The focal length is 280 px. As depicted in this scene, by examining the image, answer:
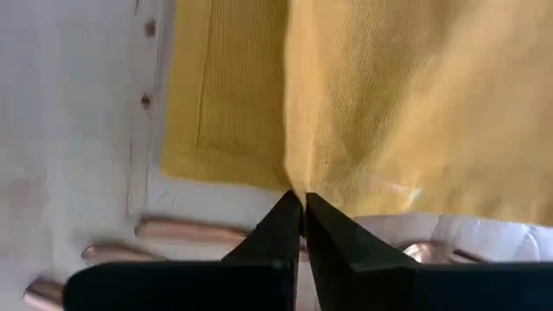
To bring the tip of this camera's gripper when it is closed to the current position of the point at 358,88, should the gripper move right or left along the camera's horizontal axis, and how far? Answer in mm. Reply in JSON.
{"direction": "right", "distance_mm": 21}

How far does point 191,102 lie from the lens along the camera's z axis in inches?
4.36

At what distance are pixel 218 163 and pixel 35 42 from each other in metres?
0.08

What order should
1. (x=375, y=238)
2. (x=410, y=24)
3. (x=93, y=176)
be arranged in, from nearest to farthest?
(x=375, y=238)
(x=410, y=24)
(x=93, y=176)

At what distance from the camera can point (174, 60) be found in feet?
0.35

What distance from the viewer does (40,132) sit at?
117 mm

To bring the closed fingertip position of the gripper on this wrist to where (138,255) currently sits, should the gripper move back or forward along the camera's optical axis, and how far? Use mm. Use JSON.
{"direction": "forward", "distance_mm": 30}

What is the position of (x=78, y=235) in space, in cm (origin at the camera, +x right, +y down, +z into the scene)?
(-9.7, 3.9, 13.6)

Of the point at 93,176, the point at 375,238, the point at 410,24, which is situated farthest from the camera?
the point at 93,176

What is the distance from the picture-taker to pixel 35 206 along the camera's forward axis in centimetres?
13.0

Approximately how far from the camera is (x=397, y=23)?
0.331 feet

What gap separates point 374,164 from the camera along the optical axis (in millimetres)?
116

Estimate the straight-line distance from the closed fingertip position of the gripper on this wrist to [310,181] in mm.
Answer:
13

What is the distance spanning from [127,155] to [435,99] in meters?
0.13

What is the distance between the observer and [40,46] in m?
0.10

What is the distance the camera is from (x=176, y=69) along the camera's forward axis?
0.351 feet

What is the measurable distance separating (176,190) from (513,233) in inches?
6.30

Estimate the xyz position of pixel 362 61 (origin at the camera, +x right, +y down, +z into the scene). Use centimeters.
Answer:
(3.3, -3.6, 10.6)

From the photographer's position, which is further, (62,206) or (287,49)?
(62,206)

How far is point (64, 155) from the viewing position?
0.12m

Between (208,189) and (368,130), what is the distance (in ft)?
0.24

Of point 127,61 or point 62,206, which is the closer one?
point 127,61

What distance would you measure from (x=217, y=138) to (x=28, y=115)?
0.08 meters

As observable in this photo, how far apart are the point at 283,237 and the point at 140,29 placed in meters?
0.09

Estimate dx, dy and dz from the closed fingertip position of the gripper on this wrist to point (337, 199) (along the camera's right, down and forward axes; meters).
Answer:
(0.016, 0.000, 0.011)

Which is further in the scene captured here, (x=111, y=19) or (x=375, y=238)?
(x=111, y=19)

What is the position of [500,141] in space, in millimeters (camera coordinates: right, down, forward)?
(94, -6, 116)
